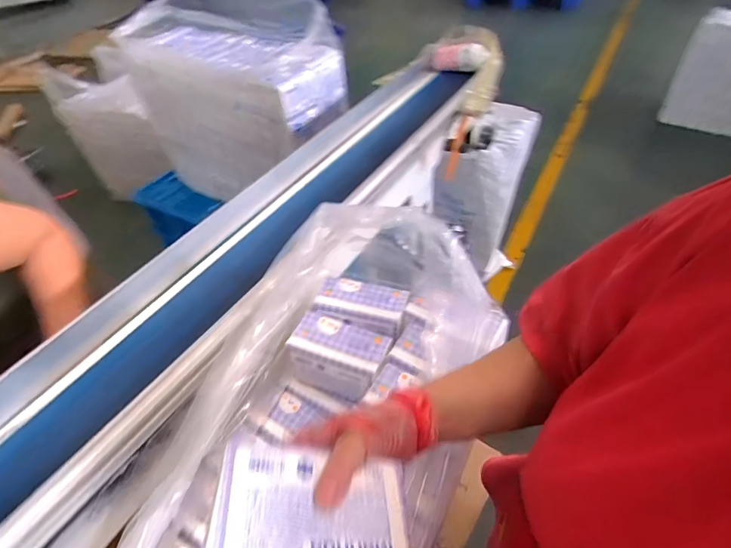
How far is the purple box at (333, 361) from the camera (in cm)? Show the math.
Edge pixels: (288, 338), (376, 372)
True span ≈ 12.3 cm
Span in pixels = √((376 − 288)² + (372 − 338)²) = 94 px
Focal length ≈ 420 px
Depth = focal length × true span / span in pixels = 420 × 12.3 / 94 = 55.0 cm
